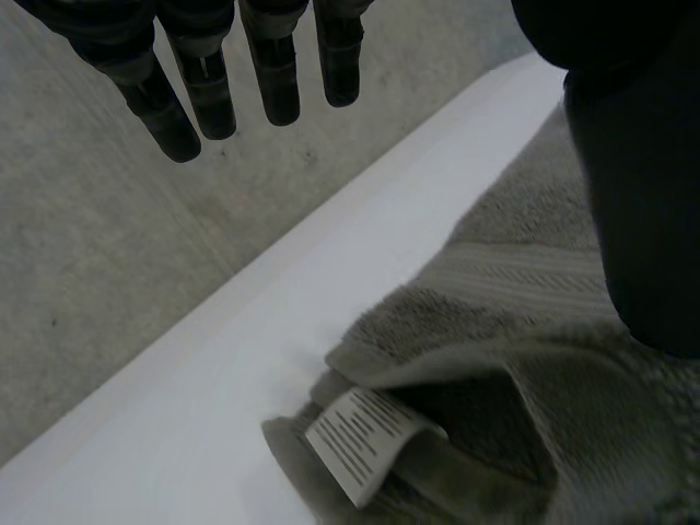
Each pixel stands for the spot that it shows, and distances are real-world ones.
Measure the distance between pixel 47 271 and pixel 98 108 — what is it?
0.21 m

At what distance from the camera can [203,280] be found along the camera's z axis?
61.9 centimetres

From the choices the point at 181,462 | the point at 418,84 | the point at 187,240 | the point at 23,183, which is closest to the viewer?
the point at 181,462

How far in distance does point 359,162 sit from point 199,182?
268mm

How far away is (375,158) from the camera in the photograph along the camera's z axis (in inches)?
29.55

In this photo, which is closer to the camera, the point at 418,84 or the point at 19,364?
the point at 19,364

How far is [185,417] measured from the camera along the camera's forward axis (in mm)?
339

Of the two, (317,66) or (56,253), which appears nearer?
(56,253)

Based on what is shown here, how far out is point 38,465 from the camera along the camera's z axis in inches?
17.14

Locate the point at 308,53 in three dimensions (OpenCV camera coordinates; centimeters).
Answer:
(-6.6, -33.6, 67.4)

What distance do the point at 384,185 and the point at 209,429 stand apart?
1.291 ft

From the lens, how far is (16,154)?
50.1 centimetres

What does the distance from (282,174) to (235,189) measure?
7.9 centimetres

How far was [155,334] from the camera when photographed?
0.59 metres

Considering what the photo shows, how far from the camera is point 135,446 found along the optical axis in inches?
13.54

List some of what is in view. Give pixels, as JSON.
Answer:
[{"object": "towel", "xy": [514, 329]}, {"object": "white label", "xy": [356, 439]}]

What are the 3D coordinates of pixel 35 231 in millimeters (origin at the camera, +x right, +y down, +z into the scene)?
(-382, -42, 515)

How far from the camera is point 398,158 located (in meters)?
0.68
